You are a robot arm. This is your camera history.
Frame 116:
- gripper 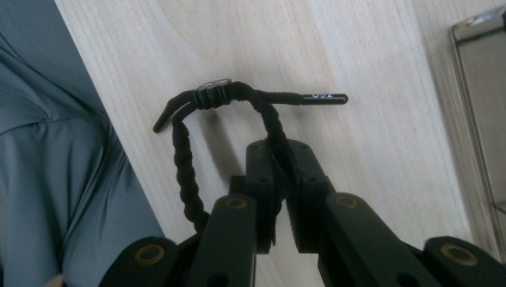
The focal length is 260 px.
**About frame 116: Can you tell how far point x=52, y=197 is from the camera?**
0.181 meters

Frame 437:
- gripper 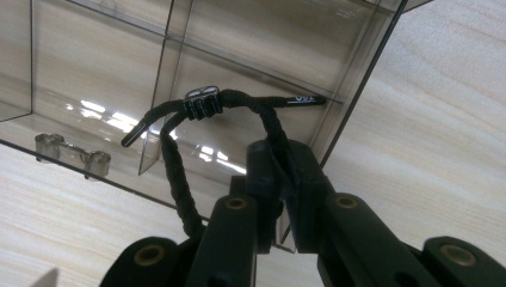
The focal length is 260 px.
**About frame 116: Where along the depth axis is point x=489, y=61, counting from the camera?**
0.099 meters

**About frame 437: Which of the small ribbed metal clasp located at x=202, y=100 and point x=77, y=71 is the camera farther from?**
point x=77, y=71

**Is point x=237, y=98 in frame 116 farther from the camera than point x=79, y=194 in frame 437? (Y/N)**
N

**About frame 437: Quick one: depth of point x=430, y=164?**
0.123 meters

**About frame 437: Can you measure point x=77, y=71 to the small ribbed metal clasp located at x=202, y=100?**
0.080 meters

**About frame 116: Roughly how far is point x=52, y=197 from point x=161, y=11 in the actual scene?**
0.154 meters

